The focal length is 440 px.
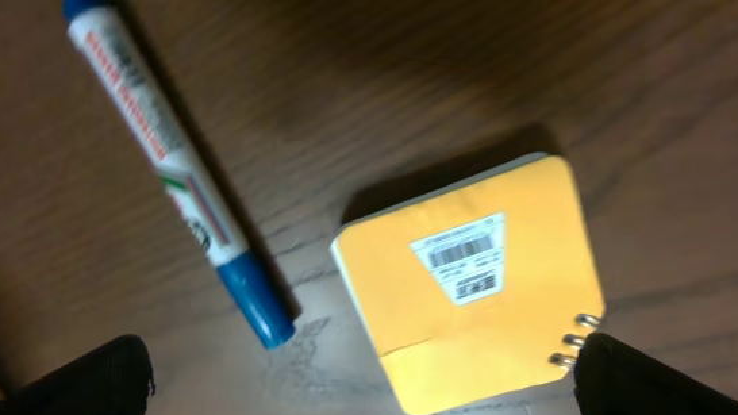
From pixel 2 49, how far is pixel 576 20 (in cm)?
20.0

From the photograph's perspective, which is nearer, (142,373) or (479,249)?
(142,373)

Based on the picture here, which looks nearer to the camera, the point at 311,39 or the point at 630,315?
the point at 311,39

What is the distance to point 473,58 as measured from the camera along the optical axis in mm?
146

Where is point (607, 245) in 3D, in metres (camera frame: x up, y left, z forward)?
(-0.014, -0.087, 0.161)

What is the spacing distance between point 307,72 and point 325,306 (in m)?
0.089

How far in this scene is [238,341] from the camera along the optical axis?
0.597 ft

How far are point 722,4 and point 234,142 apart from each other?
165 mm

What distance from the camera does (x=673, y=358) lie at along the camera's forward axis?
172mm

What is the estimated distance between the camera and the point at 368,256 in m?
0.149

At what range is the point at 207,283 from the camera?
0.175 metres

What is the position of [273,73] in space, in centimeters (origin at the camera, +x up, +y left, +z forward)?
(4.6, 3.3, 15.1)

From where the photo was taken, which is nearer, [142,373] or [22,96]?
[142,373]

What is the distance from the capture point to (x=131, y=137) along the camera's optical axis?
16.1 centimetres

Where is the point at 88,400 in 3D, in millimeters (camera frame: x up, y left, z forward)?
(-33, 49, 74)

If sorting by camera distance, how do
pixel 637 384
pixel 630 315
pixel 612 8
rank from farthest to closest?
pixel 630 315, pixel 612 8, pixel 637 384

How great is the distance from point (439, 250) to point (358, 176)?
0.040 meters

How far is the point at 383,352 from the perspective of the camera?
154 millimetres

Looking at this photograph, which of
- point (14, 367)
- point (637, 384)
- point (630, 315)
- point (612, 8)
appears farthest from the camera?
point (14, 367)

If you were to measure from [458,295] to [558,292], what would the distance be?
0.113ft

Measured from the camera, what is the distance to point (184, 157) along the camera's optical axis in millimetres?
150

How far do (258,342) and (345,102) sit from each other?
10.4 cm

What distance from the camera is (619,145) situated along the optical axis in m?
0.151
